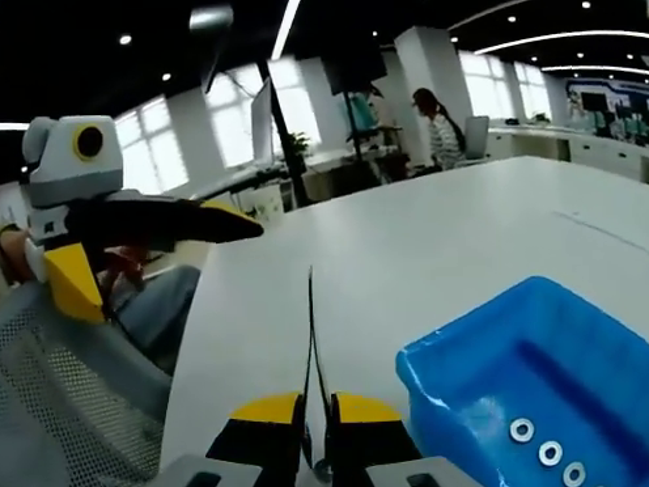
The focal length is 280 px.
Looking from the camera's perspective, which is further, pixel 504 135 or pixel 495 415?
pixel 504 135

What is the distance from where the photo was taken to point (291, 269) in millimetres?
368

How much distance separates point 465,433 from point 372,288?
8.06 inches

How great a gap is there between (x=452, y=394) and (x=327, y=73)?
7.065ft

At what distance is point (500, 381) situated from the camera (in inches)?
5.26

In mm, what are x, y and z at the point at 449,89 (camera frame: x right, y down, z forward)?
(1792, -2214, 3210)

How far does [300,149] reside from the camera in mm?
2960

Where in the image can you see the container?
[572,382]

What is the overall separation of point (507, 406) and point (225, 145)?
4.392m

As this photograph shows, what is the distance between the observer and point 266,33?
2.935 metres

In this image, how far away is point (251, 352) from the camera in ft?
0.733

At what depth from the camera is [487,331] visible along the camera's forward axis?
0.451 ft

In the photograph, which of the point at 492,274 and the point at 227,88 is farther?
the point at 227,88

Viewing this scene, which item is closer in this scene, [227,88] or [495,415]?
[495,415]

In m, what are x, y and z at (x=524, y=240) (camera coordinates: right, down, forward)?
(0.261, -0.008, 0.292)

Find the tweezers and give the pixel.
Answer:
(312,343)

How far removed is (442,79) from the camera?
313.5cm

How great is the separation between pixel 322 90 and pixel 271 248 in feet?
14.269

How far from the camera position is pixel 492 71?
4098mm
